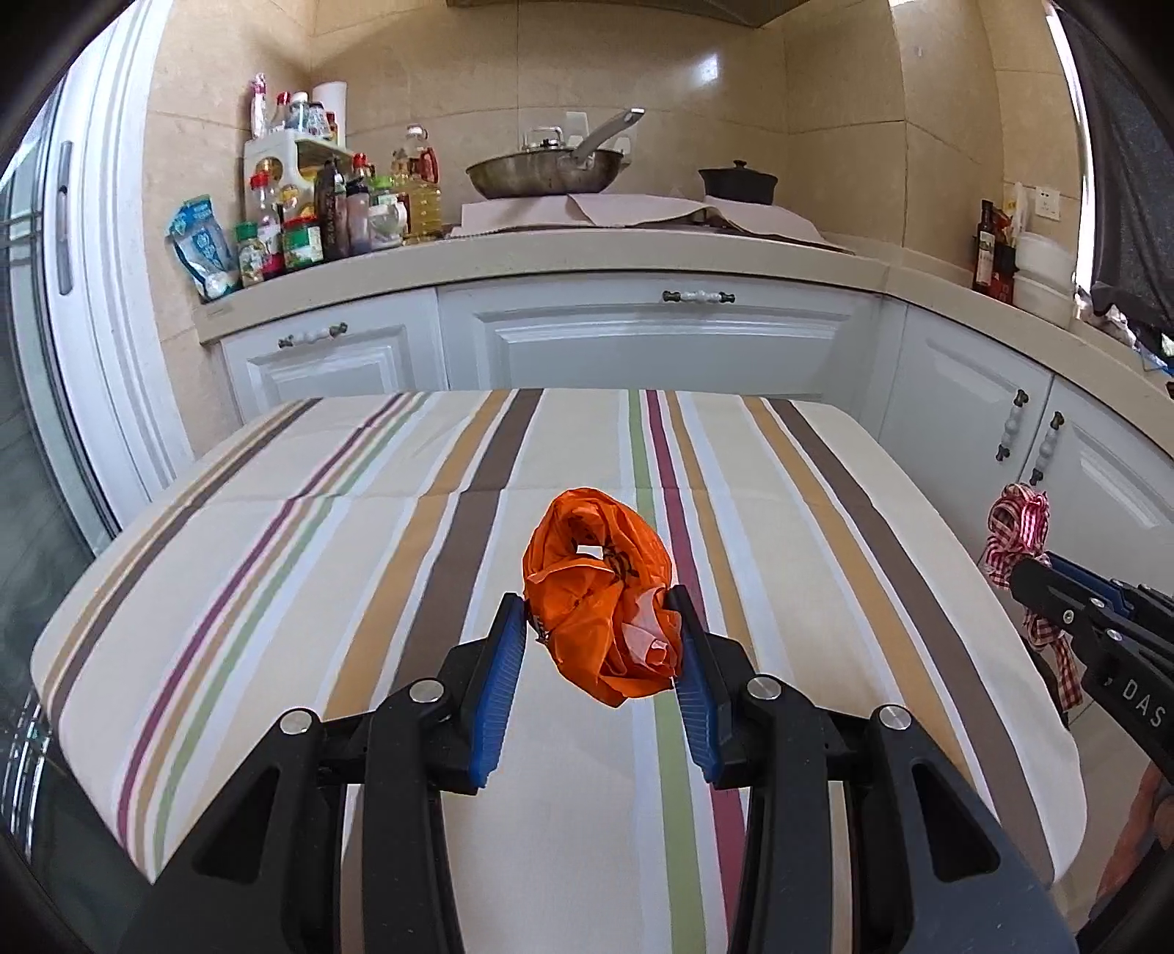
teleop here, will the crumpled orange plastic bag @ (x=599, y=599) fit between the pads at 8.1 cm open? True or false?
true
Which is the closer of the two, the crumpled orange plastic bag @ (x=599, y=599) or the striped tablecloth @ (x=294, y=558)? Reply in plain English.
In this photo, of the crumpled orange plastic bag @ (x=599, y=599) and the striped tablecloth @ (x=294, y=558), the one closer to the camera is the crumpled orange plastic bag.
How much is the distance from the crumpled orange plastic bag @ (x=599, y=599) to the striped tablecloth @ (x=294, y=558)? Give it in centimetres. Reply in plain English.
From the crumpled orange plastic bag @ (x=599, y=599) to the striped tablecloth @ (x=294, y=558) it is 26.5 cm.
